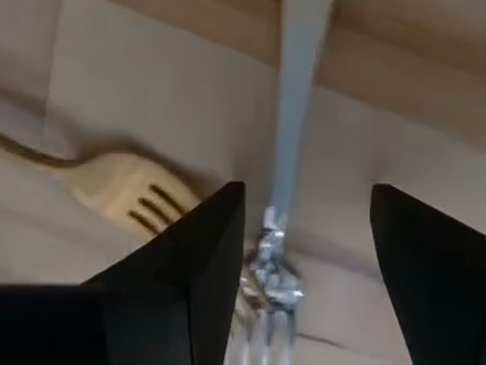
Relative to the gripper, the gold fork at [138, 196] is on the left.
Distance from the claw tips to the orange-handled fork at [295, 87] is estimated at 0.033 metres.
